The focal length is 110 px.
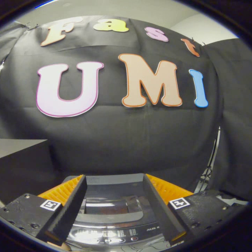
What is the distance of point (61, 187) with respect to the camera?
0.092 meters

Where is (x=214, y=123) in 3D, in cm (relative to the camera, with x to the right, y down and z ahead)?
(37.2, -1.6, 37.5)

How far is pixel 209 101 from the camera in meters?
0.374

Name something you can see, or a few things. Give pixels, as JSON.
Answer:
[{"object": "dark box", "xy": [6, 164]}]

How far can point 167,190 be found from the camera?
3.75 inches

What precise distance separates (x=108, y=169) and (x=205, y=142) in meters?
0.393

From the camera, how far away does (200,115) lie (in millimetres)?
369

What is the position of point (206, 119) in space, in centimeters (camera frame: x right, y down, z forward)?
(32.0, -3.1, 37.2)

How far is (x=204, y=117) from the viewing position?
0.371 meters

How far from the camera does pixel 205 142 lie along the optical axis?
0.382 m

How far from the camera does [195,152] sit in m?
0.380

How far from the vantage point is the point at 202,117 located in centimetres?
37.0

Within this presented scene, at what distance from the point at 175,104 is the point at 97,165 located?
0.330 m
